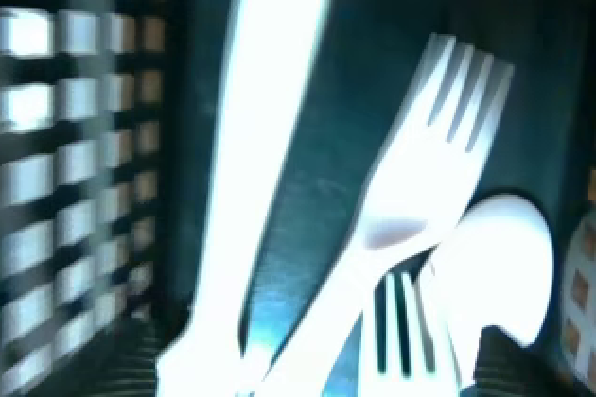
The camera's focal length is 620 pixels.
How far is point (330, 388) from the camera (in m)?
0.17
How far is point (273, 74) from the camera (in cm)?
15.4
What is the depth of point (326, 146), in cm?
16.3
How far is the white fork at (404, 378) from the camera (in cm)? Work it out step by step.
True size ≈ 2.5 cm
Opposite edges: (358, 378), (456, 380)
Apparent size = √((456 − 358)² + (380 − 378)²) = 98 px
Depth = focal length × true size ÷ apparent size = 620 × 2.5 ÷ 98 = 15.8 cm
